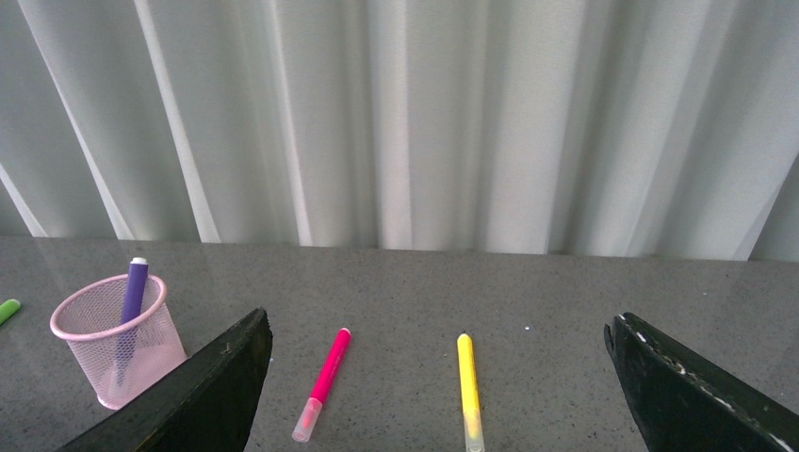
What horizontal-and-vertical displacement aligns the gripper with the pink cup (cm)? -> 25.5 centimetres left; 23.1 centimetres down
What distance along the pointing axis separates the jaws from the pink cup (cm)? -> 19.3 centimetres
